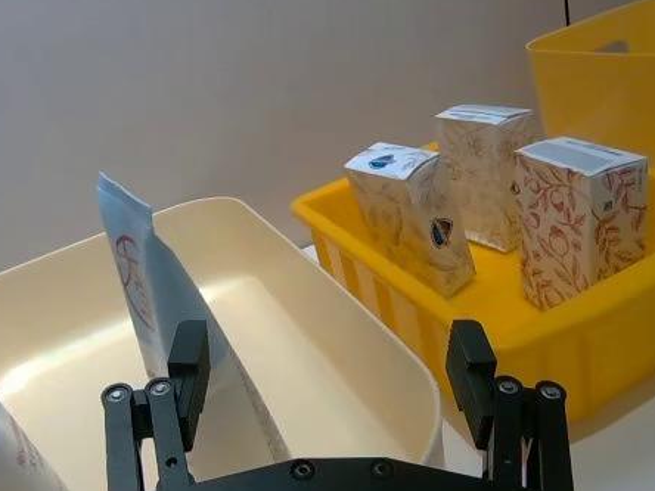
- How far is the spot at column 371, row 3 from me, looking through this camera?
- 487 mm
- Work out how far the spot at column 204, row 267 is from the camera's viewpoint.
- 486 mm
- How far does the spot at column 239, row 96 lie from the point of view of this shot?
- 467 mm
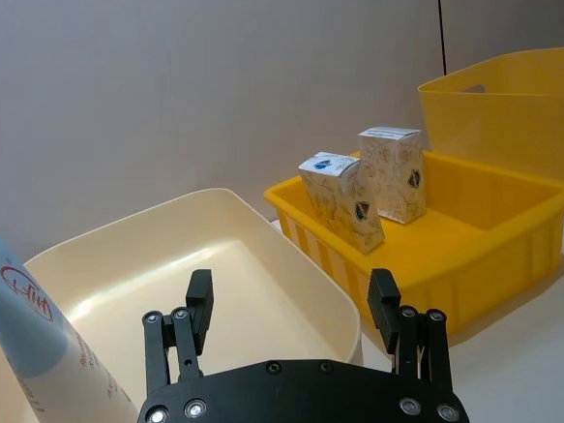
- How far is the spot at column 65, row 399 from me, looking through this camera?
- 195 mm
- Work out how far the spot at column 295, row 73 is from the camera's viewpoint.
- 484 mm
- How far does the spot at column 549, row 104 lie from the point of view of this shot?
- 350 mm
